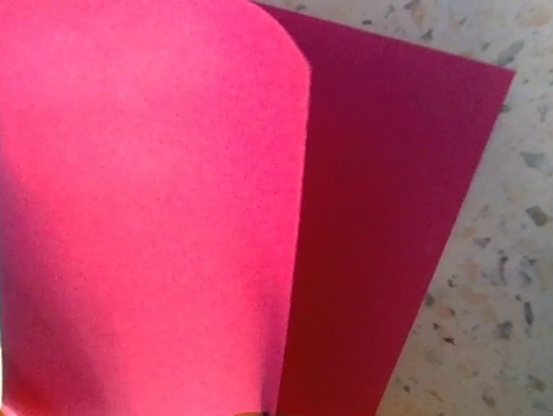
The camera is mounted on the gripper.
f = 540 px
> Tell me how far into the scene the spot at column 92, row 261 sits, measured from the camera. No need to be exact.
Close to 11 cm.
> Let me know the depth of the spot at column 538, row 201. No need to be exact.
Depth: 7 cm.
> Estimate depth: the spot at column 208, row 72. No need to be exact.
Around 9 cm.
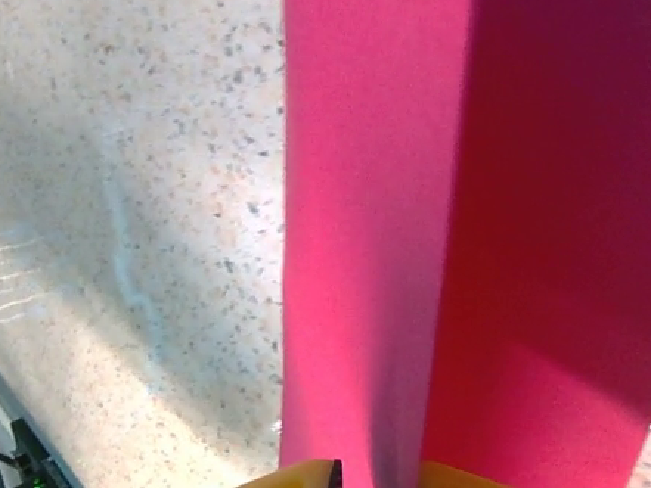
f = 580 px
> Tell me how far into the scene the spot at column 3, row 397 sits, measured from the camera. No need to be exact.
Close to 60 cm.
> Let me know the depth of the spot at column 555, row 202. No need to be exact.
Depth: 9 cm.
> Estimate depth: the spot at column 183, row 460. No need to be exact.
Around 26 cm.
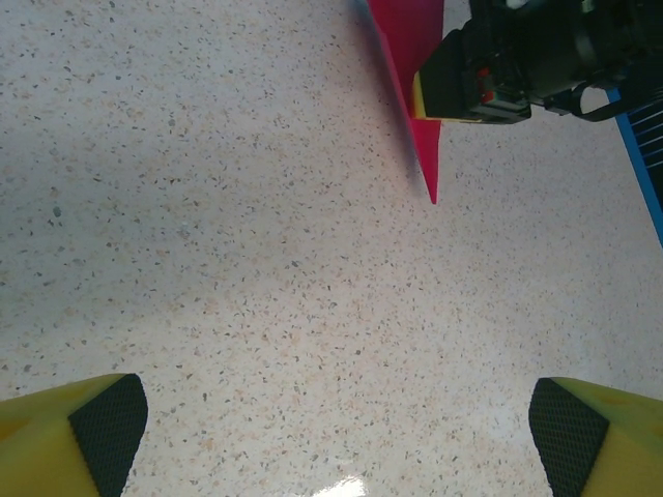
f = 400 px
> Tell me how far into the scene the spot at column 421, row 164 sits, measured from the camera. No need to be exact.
Close to 33 cm.
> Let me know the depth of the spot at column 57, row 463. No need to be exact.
Depth: 7 cm.
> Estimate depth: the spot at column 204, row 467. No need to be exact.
Around 21 cm.
